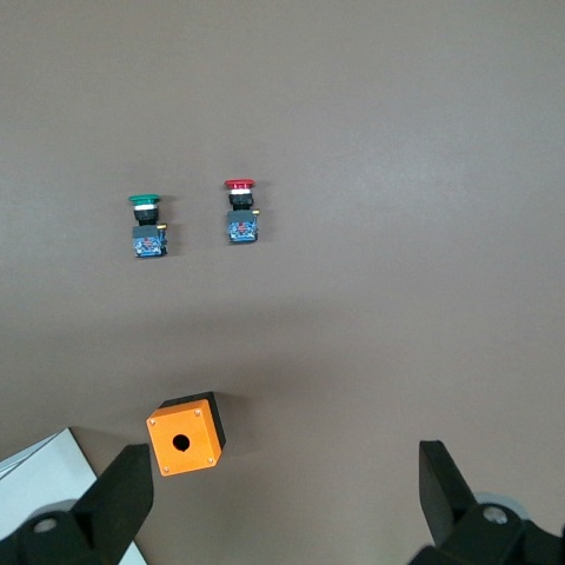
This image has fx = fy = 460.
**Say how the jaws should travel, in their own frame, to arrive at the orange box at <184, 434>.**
The TCP reaches the orange box at <184, 434> after a tool-frame translation of 0.150 meters to the left, 0.174 meters down and 0.386 meters forward.

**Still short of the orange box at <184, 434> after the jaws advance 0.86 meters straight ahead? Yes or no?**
no

